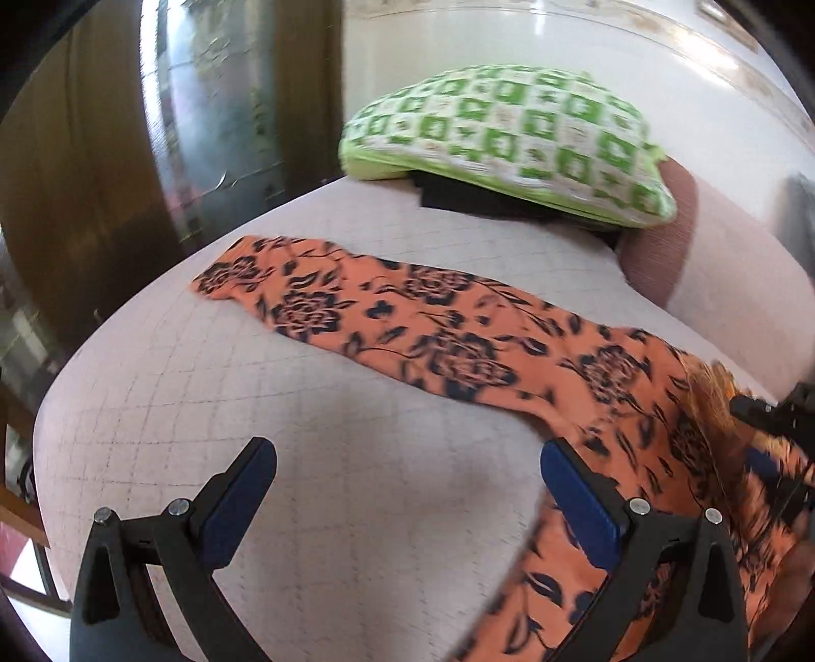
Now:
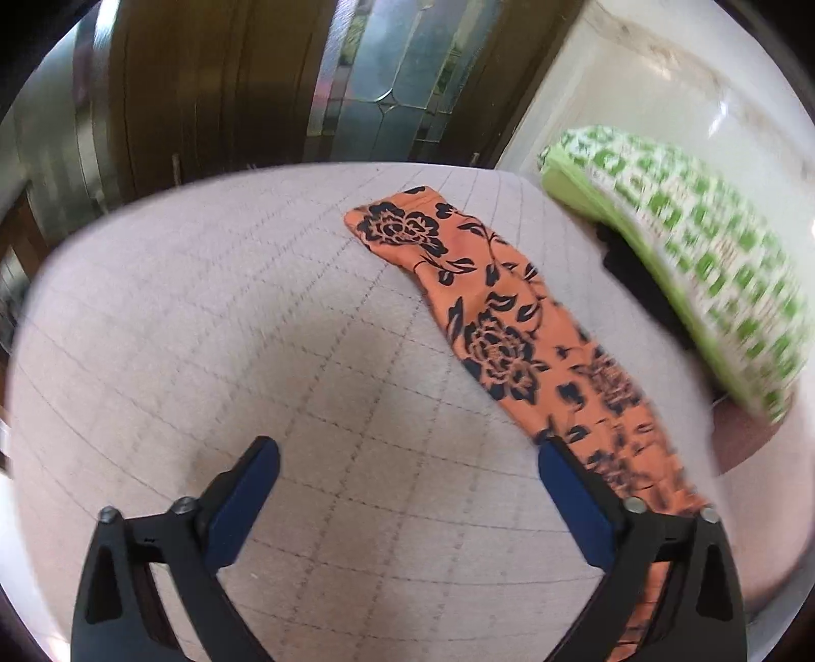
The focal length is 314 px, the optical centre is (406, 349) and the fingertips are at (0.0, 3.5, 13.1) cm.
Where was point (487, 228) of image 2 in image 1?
[288, 238]
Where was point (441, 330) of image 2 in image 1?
[260, 321]
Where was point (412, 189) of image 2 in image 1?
[234, 243]
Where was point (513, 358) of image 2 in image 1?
[316, 310]
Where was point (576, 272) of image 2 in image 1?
[389, 224]
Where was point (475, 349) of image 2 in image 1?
[282, 319]
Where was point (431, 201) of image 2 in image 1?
[249, 244]
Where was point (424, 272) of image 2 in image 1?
[236, 292]
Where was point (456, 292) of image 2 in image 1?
[259, 292]
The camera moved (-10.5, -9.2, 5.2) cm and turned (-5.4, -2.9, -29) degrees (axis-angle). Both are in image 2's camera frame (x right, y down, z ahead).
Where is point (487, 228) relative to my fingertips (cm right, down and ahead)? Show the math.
Same point in image 1: (288, 238)
Lens distortion: too large to triangulate
Depth by eye ≈ 27.2 cm
Right of the camera ≈ 7.6 cm
Down from the camera ≈ -11.4 cm
Offset = (right, down, depth) - fingertips = (7.6, -11.4, 27.2) - (0.0, 3.5, 13.1) = (7.6, -14.9, 14.1) cm
Would closing now pinch that exact spot? no
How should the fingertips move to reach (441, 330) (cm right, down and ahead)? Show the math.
Same point in image 1: (260, 321)
Lens distortion: too large to triangulate
Depth by eye ≈ 19.8 cm
Right of the camera = (x - centre x) * depth / focal length = (441 - 406) * 19.8 / 314 = 2.2 cm
Down from the camera = (y - centre y) * depth / focal length = (330 - 349) * 19.8 / 314 = -1.2 cm
Offset = (right, down, depth) - fingertips = (2.2, -1.2, 19.8) - (0.0, 3.5, 13.1) = (2.2, -4.7, 6.7) cm
Would closing now pinch that exact spot? no
